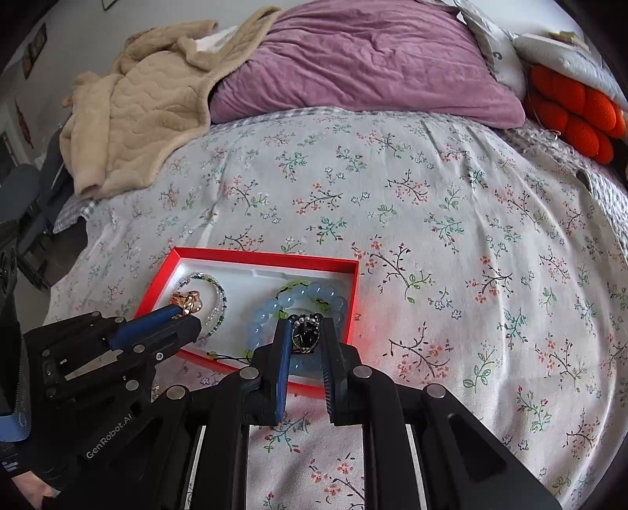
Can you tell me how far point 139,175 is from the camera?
1.313 feet

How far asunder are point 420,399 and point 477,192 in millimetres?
288

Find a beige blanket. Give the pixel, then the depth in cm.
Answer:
(149, 110), 46.3 cm

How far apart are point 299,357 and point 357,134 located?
326 millimetres

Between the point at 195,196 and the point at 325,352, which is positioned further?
the point at 195,196

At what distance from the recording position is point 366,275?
0.221 meters

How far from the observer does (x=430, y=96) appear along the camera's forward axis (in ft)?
1.253

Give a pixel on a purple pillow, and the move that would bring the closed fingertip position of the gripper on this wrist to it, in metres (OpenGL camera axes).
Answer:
(365,67), offset (0.130, 0.479, -0.265)

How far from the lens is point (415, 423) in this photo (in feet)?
0.200

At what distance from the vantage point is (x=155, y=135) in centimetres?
49.0

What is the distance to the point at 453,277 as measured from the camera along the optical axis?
199mm

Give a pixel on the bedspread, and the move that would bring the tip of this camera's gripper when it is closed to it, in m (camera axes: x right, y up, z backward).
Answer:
(451,220), offset (0.162, 0.087, -0.105)

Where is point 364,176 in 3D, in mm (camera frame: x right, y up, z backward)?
(75, 115, -293)

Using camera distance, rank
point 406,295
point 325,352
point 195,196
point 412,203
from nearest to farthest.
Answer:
point 325,352 → point 406,295 → point 412,203 → point 195,196

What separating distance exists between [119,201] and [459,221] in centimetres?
64.9

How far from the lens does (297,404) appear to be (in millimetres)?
165

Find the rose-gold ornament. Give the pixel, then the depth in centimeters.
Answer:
(188, 302), 18.4 centimeters

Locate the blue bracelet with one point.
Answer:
[314,292]

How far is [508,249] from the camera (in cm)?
19.4

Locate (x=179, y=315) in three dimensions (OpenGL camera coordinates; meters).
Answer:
(-0.092, -0.036, -0.153)

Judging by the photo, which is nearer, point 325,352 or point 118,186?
point 325,352

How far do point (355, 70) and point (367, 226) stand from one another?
16.77 inches
